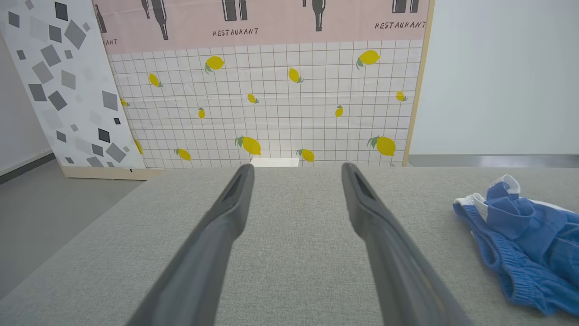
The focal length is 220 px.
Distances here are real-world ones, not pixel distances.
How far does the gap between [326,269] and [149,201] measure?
0.337 metres

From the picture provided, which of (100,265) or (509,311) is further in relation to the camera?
(100,265)

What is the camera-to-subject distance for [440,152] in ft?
3.677

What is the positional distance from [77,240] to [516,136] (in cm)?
165.3

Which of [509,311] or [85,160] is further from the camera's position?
[85,160]

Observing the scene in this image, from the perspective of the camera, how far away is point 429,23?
0.750m

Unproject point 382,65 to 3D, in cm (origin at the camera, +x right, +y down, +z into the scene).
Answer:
(35.8, -33.5, 82.3)

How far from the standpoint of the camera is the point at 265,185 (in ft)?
1.356

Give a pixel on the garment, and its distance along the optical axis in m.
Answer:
(524, 240), 0.215 m

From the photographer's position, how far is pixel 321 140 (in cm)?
97.2

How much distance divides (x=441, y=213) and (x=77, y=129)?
5.086ft

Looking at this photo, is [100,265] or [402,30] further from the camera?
[402,30]

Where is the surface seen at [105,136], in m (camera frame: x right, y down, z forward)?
(-0.932, -0.089, 1.097)

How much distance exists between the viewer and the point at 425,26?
757mm

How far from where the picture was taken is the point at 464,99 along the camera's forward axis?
39.48 inches

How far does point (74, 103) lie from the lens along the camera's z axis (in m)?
1.030

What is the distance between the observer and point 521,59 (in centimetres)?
90.7

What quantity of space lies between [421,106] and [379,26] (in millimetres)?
466
